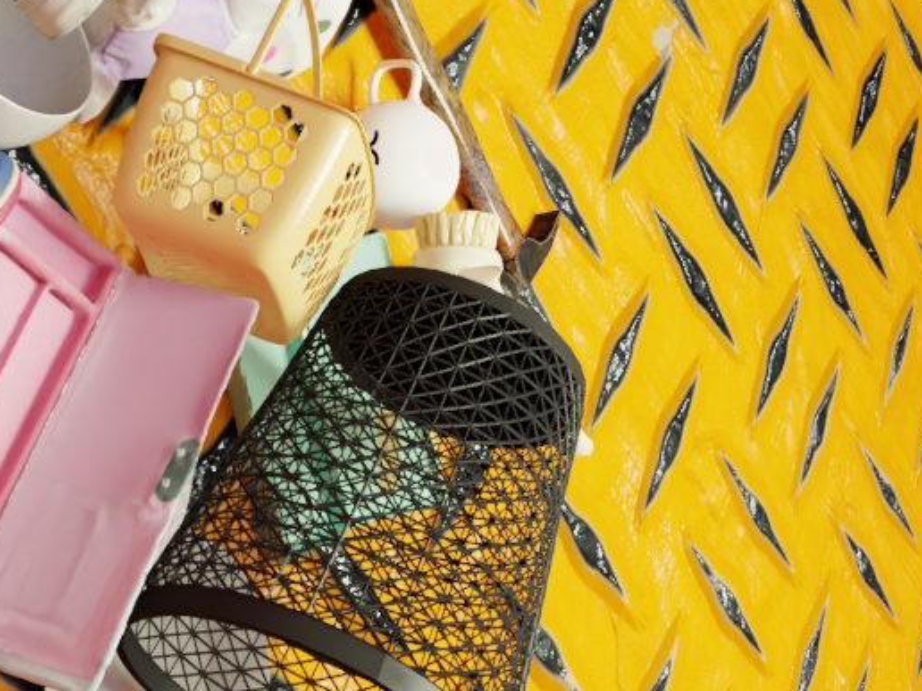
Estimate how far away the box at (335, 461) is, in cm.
105.8
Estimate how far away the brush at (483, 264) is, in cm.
114.3
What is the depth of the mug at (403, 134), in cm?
112.9
